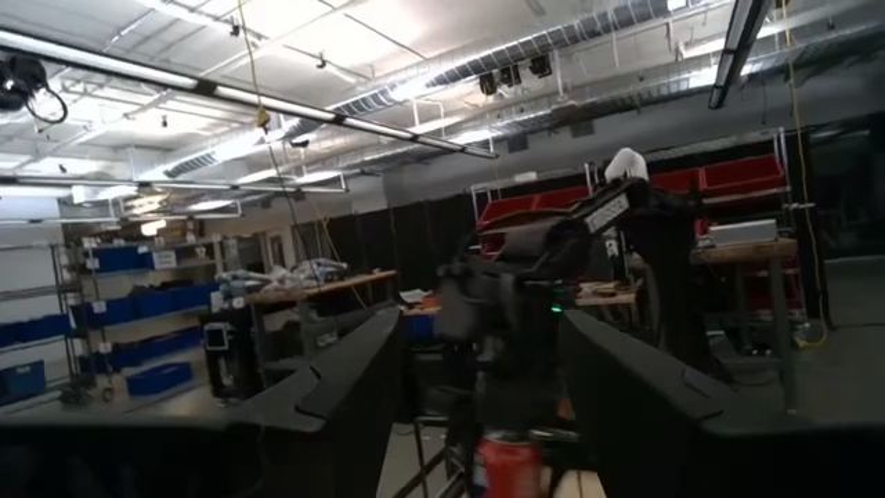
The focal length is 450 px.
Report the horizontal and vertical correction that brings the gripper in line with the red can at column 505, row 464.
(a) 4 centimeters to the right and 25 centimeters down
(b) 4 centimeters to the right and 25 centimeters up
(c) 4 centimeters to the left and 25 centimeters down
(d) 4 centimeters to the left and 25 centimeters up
(a)
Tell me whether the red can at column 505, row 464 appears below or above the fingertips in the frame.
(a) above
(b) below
(b)
